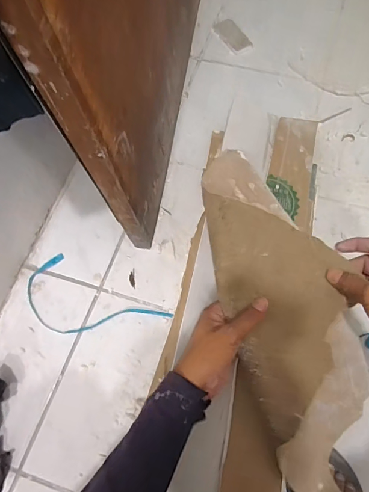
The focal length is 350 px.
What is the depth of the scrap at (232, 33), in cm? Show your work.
Edges: (219, 21), (244, 49)
Real span ≈ 9.5 cm
Apparent span = √((244 − 219)² + (49 − 21)²) = 38 px
Depth = focal length × real span ÷ apparent span = 350 × 9.5 ÷ 38 = 87.5 cm
